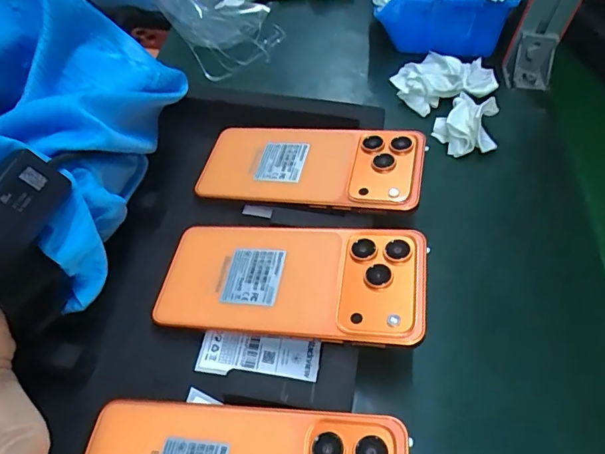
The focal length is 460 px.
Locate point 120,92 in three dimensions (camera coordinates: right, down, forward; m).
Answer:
(-0.110, -0.081, 0.279)

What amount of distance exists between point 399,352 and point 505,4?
336mm

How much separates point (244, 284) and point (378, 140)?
0.144m

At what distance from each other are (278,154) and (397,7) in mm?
200

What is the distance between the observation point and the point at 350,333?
0.257 meters

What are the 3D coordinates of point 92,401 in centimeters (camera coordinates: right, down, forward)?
(-11.9, 9.9, 26.3)

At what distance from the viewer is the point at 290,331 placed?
263 millimetres

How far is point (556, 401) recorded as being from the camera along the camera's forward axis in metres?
0.284

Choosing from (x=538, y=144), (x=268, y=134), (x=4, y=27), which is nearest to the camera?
(x=4, y=27)

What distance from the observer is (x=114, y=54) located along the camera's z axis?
29.4cm

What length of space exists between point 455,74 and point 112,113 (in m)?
0.306

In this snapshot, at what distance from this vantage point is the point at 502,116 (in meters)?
0.402

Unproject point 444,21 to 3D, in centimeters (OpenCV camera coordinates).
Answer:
(13.8, -19.9, 45.0)

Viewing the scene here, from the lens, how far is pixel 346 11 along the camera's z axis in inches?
20.42

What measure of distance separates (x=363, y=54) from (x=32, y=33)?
12.51 inches

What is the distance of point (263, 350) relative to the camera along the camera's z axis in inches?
11.10

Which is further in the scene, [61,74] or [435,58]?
[435,58]

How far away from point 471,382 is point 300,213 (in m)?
0.154

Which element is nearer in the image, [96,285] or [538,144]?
[96,285]

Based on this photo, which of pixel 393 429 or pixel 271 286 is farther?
pixel 271 286

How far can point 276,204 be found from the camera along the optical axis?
1.069ft

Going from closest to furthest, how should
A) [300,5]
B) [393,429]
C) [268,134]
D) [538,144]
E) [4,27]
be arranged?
[393,429] < [4,27] < [268,134] < [538,144] < [300,5]

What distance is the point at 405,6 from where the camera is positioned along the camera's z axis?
16.97 inches
